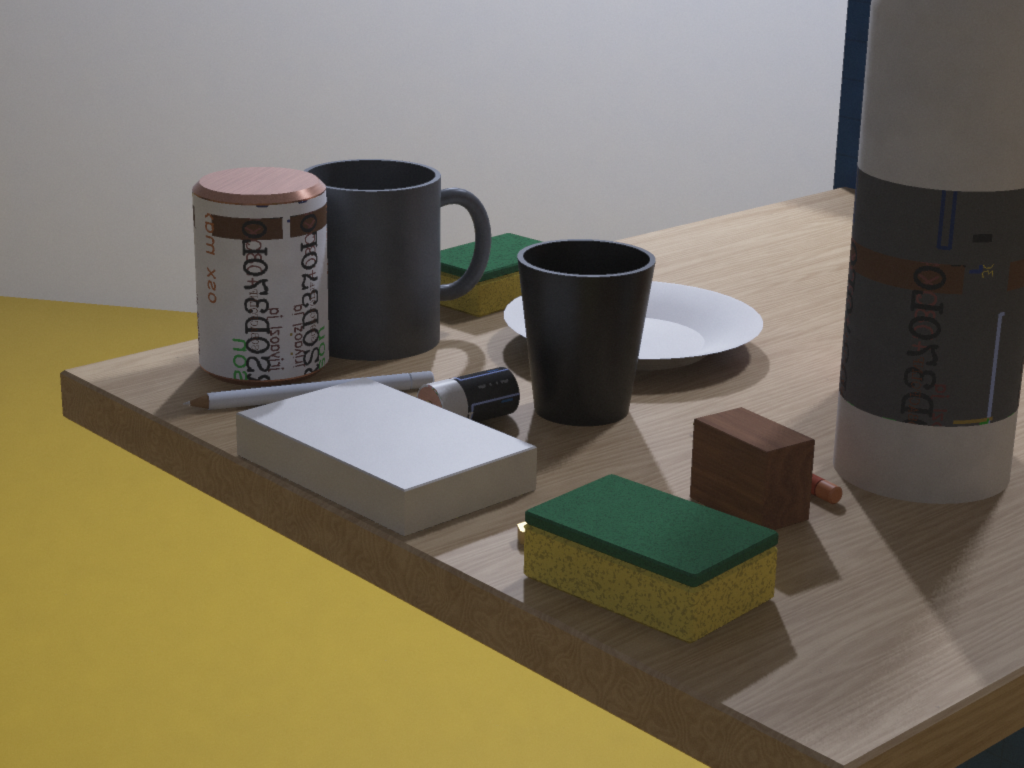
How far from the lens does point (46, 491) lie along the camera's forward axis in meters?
2.864

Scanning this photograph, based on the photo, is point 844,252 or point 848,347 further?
point 844,252

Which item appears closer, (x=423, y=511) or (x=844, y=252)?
(x=423, y=511)

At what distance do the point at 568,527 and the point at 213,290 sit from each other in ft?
1.059

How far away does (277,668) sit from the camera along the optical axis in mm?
2345

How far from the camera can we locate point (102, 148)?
3660 millimetres

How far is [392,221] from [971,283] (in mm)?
346

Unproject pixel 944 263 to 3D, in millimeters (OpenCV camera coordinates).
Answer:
(200, -56, 855)

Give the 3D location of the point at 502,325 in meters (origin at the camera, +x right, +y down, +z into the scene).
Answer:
(-0.006, -0.036, 1.147)

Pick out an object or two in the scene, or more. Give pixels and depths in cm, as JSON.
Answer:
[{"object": "box", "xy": [387, 454], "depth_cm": 87.9}, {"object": "mug", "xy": [390, 256], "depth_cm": 106.0}]

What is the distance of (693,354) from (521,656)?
0.302 m

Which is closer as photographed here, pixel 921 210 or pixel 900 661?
pixel 900 661

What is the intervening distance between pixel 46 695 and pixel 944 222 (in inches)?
66.13

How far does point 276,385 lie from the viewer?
1036 mm

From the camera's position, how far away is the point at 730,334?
110.1cm

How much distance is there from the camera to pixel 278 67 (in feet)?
11.572

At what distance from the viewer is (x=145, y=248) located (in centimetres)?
371.2

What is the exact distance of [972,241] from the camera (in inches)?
33.49
